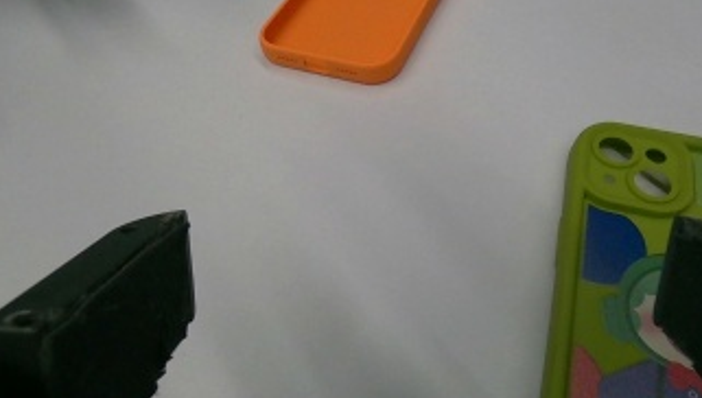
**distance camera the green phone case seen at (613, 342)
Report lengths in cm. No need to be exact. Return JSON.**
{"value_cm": 13}

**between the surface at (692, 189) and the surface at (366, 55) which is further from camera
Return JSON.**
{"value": "surface at (366, 55)"}

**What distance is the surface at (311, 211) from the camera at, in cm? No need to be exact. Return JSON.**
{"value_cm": 18}

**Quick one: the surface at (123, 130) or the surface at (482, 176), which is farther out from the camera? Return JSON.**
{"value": "surface at (123, 130)"}

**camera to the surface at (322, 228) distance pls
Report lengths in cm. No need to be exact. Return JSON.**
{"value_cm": 18}

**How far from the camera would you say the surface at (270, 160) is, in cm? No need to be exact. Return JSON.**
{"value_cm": 20}

